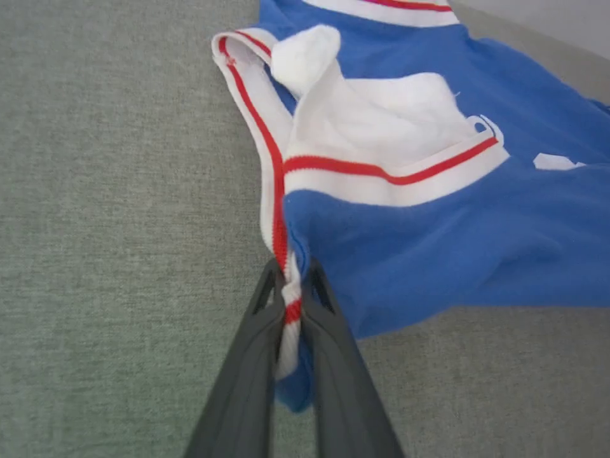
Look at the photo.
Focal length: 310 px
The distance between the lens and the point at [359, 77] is 19 cm.
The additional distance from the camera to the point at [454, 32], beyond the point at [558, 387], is 6 cm.
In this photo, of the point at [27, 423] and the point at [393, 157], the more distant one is the point at [393, 157].
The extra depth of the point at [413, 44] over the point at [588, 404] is 5 cm.
